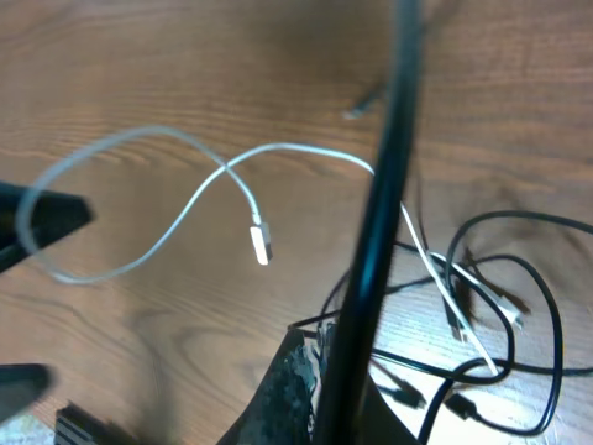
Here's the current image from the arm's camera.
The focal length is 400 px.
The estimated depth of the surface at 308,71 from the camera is 39.6 centimeters.
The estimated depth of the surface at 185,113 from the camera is 49.1 centimeters.
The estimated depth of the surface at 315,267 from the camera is 39.4 centimeters.
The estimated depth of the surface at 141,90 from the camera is 53.7 centimeters.
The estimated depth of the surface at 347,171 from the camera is 37.4 centimeters.
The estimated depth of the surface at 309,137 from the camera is 39.6 centimeters.
